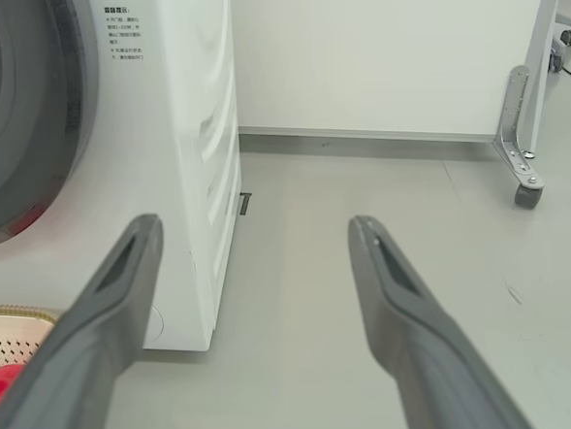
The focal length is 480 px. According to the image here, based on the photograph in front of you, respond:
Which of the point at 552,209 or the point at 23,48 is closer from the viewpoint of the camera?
the point at 23,48

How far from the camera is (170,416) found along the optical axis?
56.4 cm

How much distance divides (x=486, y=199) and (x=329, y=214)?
1.017 feet

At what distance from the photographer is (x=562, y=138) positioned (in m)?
1.19

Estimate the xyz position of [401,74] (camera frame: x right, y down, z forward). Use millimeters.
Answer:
(228, -279, 962)

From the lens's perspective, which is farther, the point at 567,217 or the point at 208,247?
the point at 567,217

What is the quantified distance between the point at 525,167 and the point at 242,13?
2.018 feet

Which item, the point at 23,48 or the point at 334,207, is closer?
the point at 23,48

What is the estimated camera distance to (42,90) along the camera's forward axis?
0.36 metres

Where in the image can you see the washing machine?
[188, 79]

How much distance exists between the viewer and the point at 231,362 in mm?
630

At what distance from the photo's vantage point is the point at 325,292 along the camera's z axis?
74.6cm

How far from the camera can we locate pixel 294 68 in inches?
37.87

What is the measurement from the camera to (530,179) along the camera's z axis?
3.007 ft

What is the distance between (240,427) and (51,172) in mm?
356

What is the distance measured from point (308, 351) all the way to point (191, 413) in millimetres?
171

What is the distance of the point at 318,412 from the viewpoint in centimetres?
58.1

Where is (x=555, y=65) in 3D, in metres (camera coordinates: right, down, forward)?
(0.848, -0.472, 1.567)
